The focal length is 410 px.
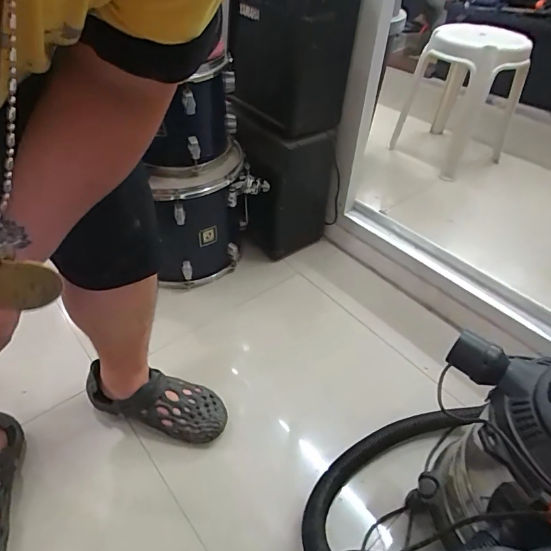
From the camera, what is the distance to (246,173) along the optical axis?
109.8cm

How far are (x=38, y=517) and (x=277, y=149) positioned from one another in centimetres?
94.2

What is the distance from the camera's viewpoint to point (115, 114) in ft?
1.403

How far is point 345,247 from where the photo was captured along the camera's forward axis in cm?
130.4

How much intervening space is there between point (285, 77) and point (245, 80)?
0.405 ft

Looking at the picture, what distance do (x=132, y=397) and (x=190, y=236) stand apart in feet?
1.399

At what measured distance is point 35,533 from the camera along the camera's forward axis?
2.309 ft

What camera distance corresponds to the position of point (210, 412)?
0.836 m

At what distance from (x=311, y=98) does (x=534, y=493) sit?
88.9 cm

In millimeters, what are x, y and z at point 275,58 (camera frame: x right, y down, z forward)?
(1, -534, 1014)

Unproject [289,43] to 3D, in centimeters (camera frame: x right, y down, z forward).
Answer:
(3.3, -55.3, 97.9)

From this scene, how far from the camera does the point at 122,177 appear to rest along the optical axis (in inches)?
17.94

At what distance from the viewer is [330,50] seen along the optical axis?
96.0 cm

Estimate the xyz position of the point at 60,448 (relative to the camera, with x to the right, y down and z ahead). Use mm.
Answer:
(-428, 344, 818)

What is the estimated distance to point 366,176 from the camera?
1.772 m

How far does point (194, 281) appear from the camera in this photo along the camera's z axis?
1129 millimetres

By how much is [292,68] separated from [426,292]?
2.254ft

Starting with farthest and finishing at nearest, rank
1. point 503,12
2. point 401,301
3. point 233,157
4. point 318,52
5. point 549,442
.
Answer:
point 503,12
point 401,301
point 233,157
point 318,52
point 549,442

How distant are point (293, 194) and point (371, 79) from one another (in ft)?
1.155

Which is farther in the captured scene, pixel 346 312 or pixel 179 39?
pixel 346 312

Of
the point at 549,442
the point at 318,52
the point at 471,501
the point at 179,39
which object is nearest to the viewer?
the point at 179,39

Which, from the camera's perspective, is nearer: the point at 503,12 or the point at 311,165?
the point at 311,165

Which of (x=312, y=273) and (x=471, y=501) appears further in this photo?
(x=312, y=273)
